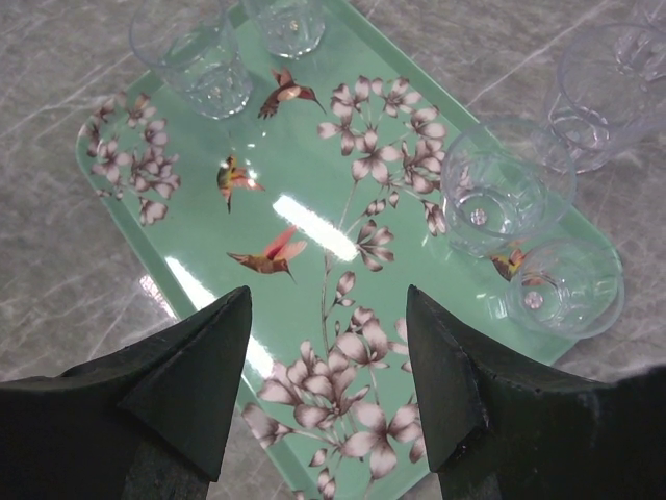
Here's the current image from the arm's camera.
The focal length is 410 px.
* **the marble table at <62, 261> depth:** 39.7 cm
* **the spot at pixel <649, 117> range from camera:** 35.1 cm
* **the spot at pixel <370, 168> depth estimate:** 37.0 cm
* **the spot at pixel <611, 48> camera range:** 37.1 cm
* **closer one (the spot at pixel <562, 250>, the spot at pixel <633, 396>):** The spot at pixel <633, 396>
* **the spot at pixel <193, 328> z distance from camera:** 10.2 cm
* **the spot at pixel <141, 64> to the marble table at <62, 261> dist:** 22.6 cm
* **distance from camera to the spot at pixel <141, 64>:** 44.3 cm
